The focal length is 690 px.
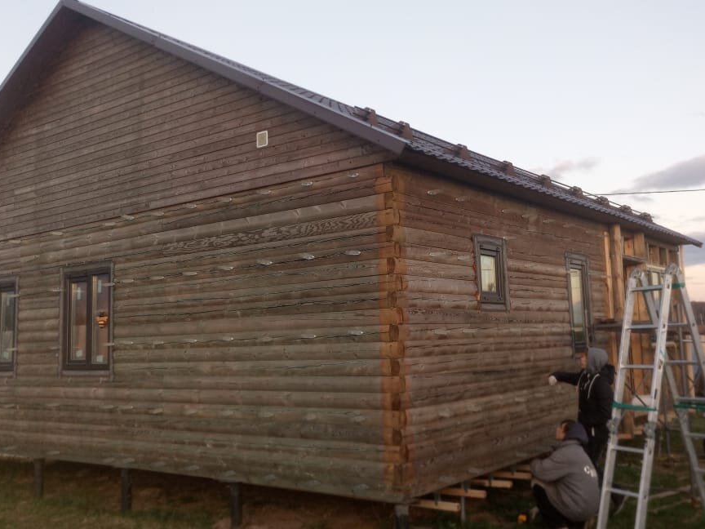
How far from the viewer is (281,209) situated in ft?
32.2

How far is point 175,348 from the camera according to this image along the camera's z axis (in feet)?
36.0

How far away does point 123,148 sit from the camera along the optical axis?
12.3 m

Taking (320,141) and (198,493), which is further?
(198,493)

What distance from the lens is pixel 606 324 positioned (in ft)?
43.0

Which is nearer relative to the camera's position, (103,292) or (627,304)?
(627,304)

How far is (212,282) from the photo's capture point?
417 inches

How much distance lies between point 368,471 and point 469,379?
2056 mm

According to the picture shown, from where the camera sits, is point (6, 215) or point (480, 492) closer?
point (480, 492)

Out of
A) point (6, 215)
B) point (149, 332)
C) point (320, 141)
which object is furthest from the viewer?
point (6, 215)

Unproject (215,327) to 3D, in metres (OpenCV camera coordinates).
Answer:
(-2.05, 0.95, 10.47)

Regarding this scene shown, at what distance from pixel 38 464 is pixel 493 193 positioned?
961 cm

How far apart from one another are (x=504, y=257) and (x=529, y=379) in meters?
2.08

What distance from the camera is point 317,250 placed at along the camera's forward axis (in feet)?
30.5

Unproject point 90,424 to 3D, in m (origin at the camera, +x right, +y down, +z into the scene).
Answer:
(-4.50, 2.76, 12.20)

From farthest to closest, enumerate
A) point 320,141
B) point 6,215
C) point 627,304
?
point 6,215 > point 320,141 > point 627,304

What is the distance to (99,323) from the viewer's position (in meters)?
12.2

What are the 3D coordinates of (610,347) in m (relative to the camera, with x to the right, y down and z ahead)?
(5.39, 1.73, 14.00)

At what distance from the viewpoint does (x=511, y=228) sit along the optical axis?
1109cm

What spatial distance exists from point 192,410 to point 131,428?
155 cm

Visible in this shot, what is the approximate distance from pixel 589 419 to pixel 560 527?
2043mm

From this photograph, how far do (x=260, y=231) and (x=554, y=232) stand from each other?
559 centimetres

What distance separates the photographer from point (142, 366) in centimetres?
1143
